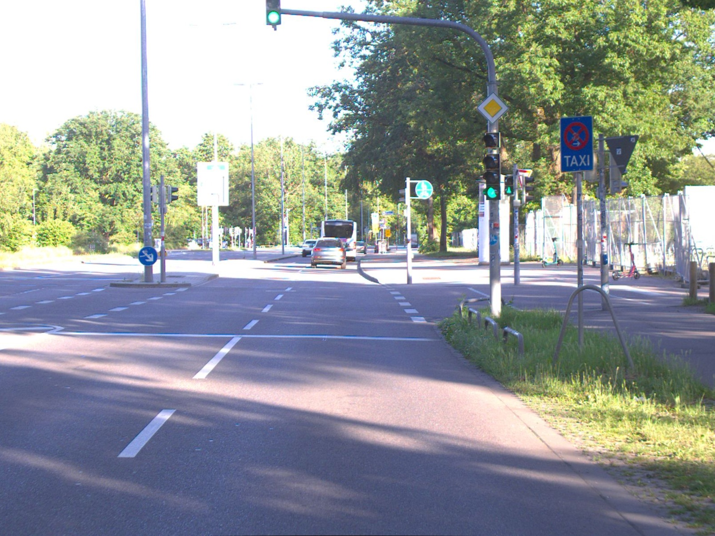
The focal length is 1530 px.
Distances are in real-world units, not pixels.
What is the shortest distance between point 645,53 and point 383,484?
212ft

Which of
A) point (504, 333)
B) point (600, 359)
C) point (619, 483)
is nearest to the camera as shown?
point (619, 483)

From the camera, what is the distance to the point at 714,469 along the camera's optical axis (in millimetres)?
10164

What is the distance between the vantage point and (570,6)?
75098 millimetres

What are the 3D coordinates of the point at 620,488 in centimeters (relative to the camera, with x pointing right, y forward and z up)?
(164, 958, -137)

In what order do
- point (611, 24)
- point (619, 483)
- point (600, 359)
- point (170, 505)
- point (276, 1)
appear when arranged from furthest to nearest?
1. point (611, 24)
2. point (276, 1)
3. point (600, 359)
4. point (619, 483)
5. point (170, 505)

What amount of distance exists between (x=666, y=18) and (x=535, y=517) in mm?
65917

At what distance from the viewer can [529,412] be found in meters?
13.9

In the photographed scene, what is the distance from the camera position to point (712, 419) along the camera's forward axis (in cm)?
1257

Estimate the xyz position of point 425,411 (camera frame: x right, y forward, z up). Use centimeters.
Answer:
(61, 1375, -128)

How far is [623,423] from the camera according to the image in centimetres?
1267

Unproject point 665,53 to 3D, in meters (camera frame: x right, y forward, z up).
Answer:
(14.21, 70.91, 9.86)

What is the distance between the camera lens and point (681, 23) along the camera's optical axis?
71557mm

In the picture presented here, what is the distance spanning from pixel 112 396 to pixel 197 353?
5.02 metres

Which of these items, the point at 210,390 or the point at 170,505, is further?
the point at 210,390

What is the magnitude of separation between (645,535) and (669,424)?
4.31 meters

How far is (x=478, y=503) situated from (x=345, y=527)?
1.22m

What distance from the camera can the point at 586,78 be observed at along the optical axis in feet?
246

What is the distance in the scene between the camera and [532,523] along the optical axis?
8507 mm

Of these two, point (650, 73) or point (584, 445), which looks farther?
point (650, 73)

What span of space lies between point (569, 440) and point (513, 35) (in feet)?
211

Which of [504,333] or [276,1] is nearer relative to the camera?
[504,333]

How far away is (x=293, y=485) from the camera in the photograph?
960cm
